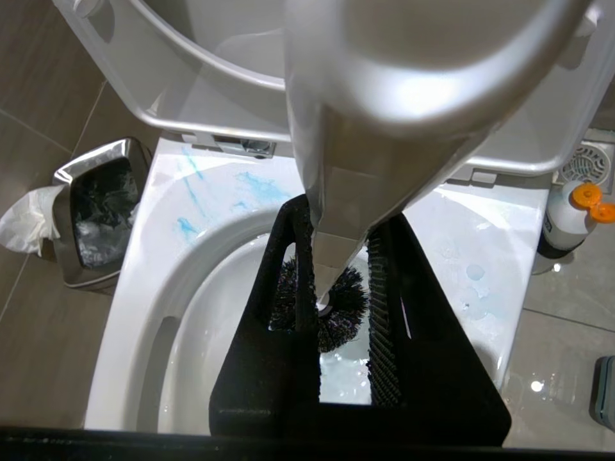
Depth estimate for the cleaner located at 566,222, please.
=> 20.8 inches.
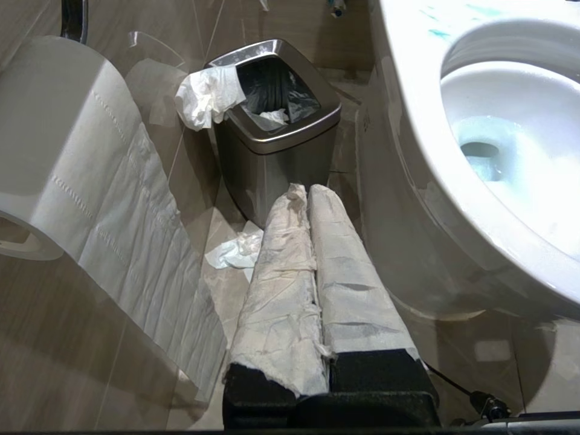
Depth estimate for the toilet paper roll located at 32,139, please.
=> 6.9 inches.
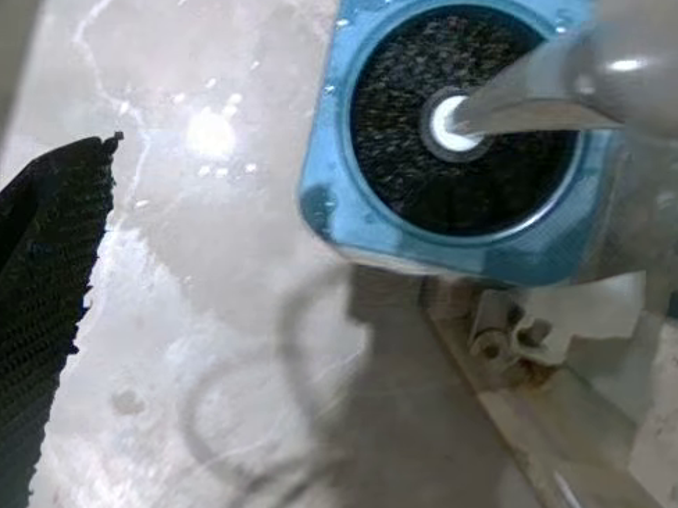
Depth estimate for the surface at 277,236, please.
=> 19.0 inches.
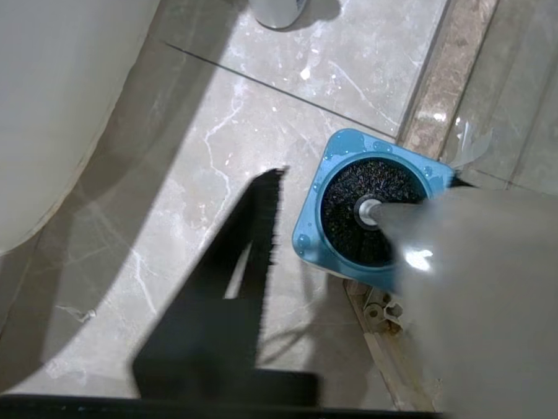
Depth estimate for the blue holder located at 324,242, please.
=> 11.2 inches.
